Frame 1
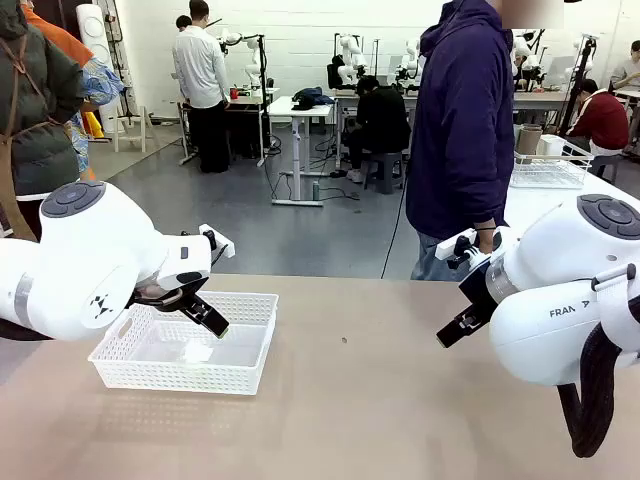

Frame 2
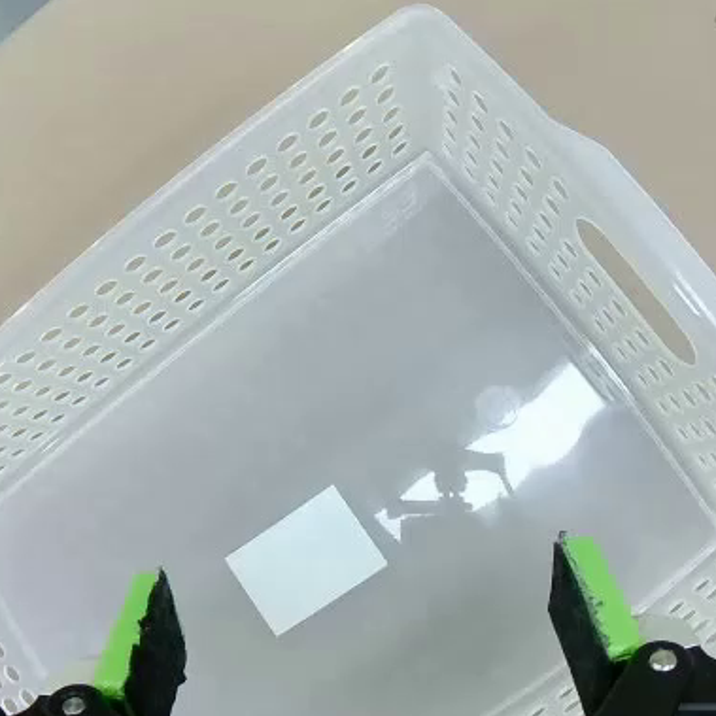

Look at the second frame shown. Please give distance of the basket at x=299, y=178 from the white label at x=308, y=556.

In the real scene, the basket at x=299, y=178 and the white label at x=308, y=556 are separated by 141 mm, point to point.

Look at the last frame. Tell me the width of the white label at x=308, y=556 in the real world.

Edge to edge, the white label at x=308, y=556 spans 52 mm.

